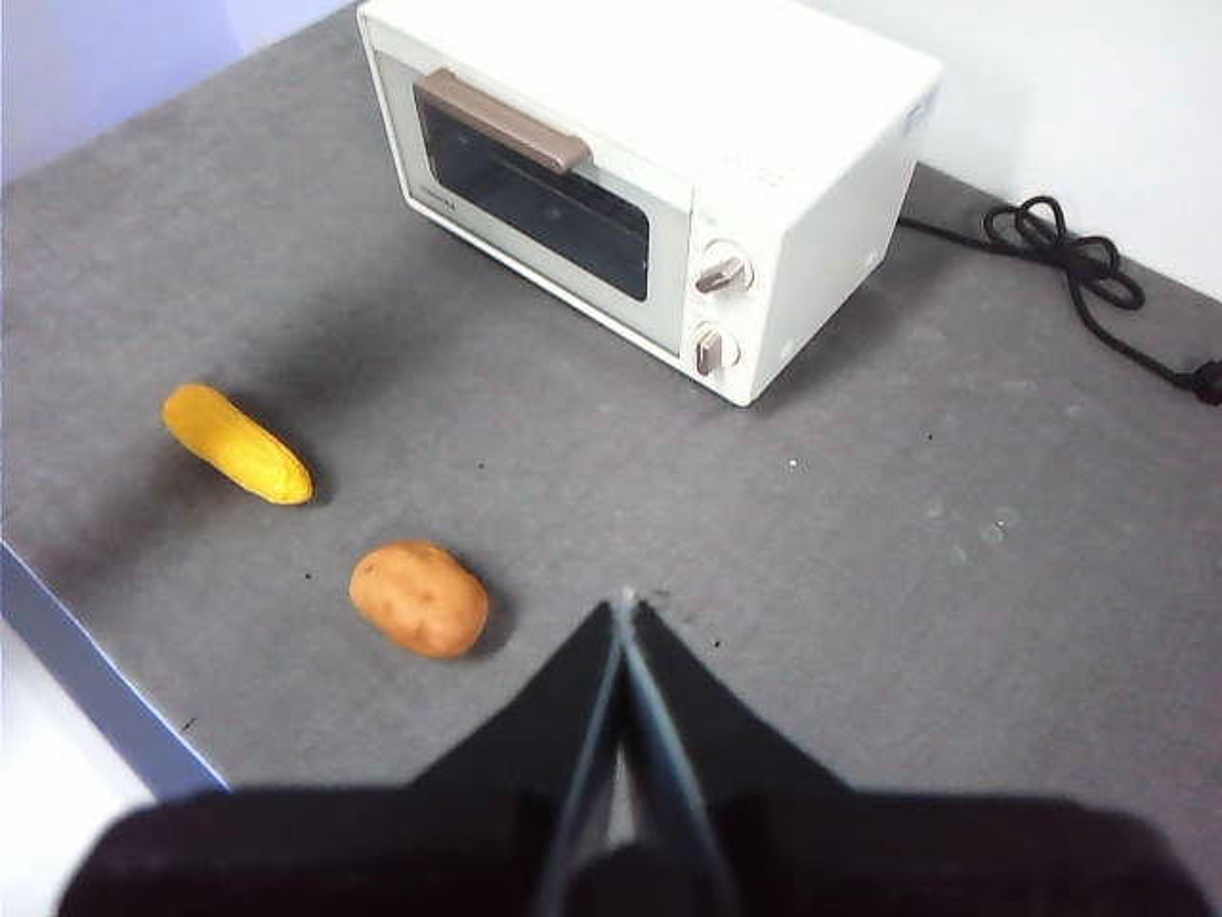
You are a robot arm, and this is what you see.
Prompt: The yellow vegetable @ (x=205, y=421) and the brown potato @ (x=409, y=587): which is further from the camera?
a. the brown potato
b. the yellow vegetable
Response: b

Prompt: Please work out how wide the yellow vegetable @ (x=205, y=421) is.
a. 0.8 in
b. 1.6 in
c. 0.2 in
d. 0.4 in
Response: b

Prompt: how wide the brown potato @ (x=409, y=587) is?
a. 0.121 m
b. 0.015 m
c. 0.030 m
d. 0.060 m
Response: d

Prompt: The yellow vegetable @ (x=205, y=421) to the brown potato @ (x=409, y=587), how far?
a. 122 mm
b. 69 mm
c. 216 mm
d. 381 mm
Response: c

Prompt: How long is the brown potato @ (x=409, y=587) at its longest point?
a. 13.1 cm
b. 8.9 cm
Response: b

